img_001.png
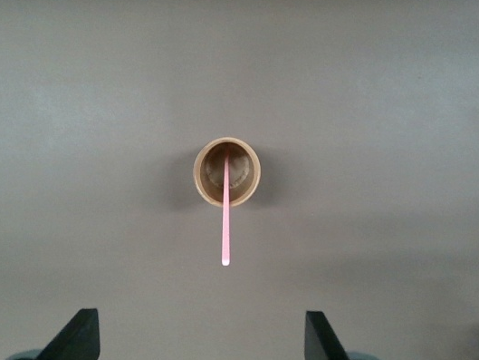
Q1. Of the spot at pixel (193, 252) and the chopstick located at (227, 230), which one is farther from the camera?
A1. Of the chopstick located at (227, 230) and the spot at pixel (193, 252), the one with the larger depth is the spot at pixel (193, 252).

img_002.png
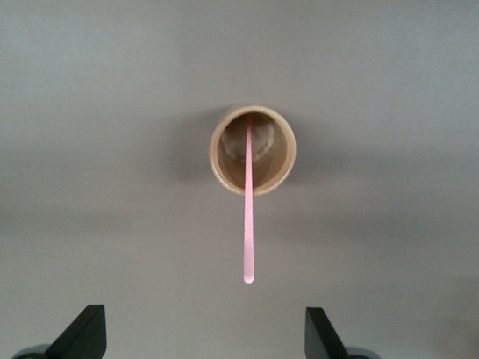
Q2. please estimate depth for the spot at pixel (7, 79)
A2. Measured from the camera, the spot at pixel (7, 79) is 40.7 centimetres away.

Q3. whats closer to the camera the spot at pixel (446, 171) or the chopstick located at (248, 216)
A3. Between the spot at pixel (446, 171) and the chopstick located at (248, 216), the one more in the foreground is the chopstick located at (248, 216).

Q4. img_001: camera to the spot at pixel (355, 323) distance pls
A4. The spot at pixel (355, 323) sits 56.6 centimetres from the camera.

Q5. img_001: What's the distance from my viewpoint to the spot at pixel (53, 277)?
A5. From where the picture was taken, the spot at pixel (53, 277) is about 54.7 centimetres away.

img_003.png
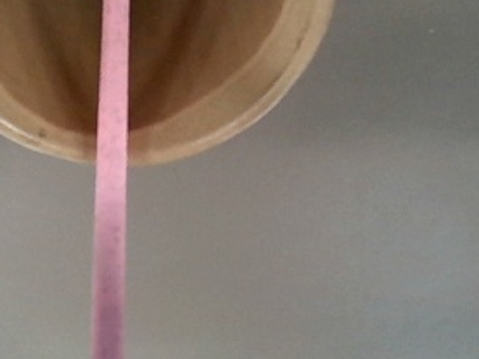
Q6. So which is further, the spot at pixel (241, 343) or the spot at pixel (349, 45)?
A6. Ranking the spot at pixel (241, 343) and the spot at pixel (349, 45) by depth, the farther comes out as the spot at pixel (241, 343).

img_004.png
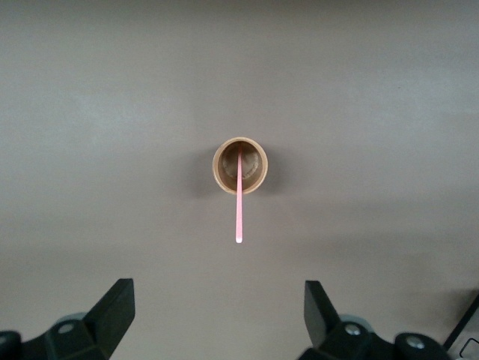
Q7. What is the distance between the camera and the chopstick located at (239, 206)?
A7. The z-distance from the camera to the chopstick located at (239, 206) is 39.8 centimetres.

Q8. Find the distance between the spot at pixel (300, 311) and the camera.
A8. The depth at the spot at pixel (300, 311) is 57.3 centimetres.

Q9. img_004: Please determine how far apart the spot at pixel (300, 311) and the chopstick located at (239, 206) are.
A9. Measured in 3D, the distance from the spot at pixel (300, 311) to the chopstick located at (239, 206) is 30.9 centimetres.

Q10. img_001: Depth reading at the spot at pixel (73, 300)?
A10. The spot at pixel (73, 300) lies at roughly 55.1 centimetres from the camera.

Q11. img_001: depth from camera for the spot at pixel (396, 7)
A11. In camera coordinates, the spot at pixel (396, 7) has a depth of 52.2 centimetres.

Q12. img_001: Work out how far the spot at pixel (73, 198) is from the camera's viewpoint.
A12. The image puts the spot at pixel (73, 198) at a depth of 53.6 centimetres.

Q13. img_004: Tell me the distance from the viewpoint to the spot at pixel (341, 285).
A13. The depth of the spot at pixel (341, 285) is 56.6 centimetres.

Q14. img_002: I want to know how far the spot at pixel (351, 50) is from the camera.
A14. The camera is separated from the spot at pixel (351, 50) by 40.7 centimetres.

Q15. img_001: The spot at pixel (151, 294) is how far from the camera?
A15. The spot at pixel (151, 294) appears at a camera distance of 55.3 centimetres.

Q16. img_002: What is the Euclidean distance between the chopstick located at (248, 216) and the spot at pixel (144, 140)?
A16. The actual distance between the chopstick located at (248, 216) and the spot at pixel (144, 140) is close to 20.1 centimetres.

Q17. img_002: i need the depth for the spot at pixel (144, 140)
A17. The distance from the camera to the spot at pixel (144, 140) is 43.0 centimetres.

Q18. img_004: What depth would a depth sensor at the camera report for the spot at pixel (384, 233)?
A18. Looking through the camera, the spot at pixel (384, 233) is about 55.2 centimetres away.

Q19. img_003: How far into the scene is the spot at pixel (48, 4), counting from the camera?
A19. The z-distance from the camera to the spot at pixel (48, 4) is 16.8 centimetres.

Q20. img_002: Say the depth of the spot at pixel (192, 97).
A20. Seen from the camera, the spot at pixel (192, 97) lies at a depth of 41.7 centimetres.

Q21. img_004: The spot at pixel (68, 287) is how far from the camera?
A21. Along the camera's viewing axis, the spot at pixel (68, 287) is 57.0 centimetres out.

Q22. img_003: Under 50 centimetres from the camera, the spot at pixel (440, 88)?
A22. yes

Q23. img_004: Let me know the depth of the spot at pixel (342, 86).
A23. The spot at pixel (342, 86) appears at a camera distance of 52.0 centimetres.

